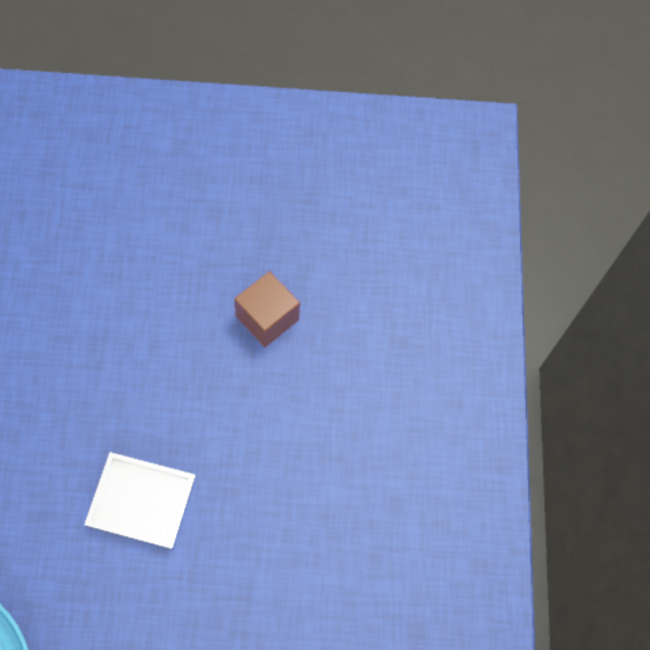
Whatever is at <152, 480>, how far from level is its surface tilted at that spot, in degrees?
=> about 1 degree
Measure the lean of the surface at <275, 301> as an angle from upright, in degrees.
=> about 90 degrees
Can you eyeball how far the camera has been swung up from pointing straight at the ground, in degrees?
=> about 23 degrees
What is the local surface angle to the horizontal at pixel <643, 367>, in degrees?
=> about 90 degrees
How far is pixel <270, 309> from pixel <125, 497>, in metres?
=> about 0.189 m
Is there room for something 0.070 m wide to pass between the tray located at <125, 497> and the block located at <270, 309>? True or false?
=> true
